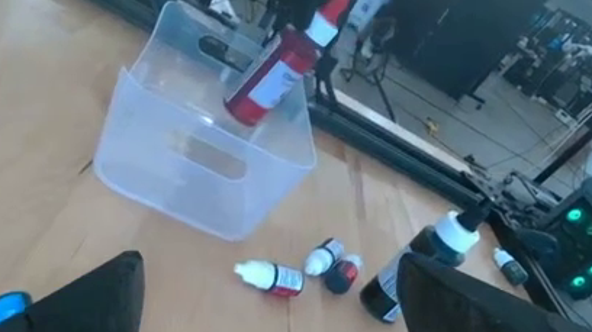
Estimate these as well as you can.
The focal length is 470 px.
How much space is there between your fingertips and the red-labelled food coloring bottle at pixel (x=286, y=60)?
26.7 cm
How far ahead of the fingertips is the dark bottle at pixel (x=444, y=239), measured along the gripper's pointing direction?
19.6 cm
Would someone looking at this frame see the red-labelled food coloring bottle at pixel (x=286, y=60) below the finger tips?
No
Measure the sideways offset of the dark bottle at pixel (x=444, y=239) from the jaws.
Right by 13.4 cm
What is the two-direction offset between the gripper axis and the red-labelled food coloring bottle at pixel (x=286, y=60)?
Right by 2.7 cm, up by 3.4 cm
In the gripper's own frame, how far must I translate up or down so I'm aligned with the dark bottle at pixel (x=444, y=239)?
Down by 8.1 cm
